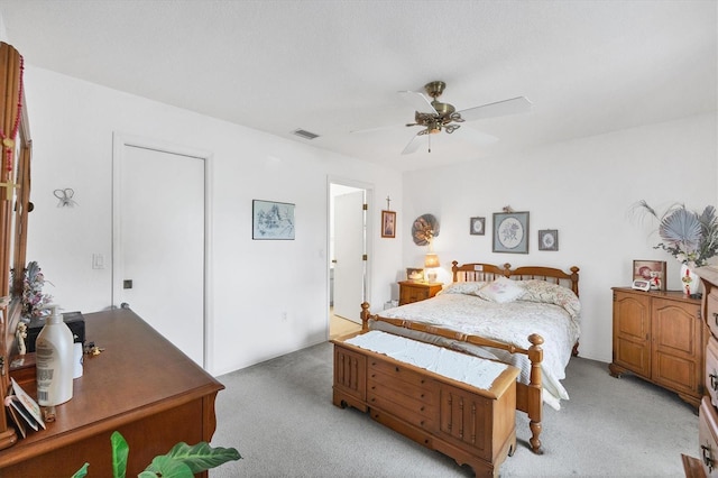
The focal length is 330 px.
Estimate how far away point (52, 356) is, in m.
0.958
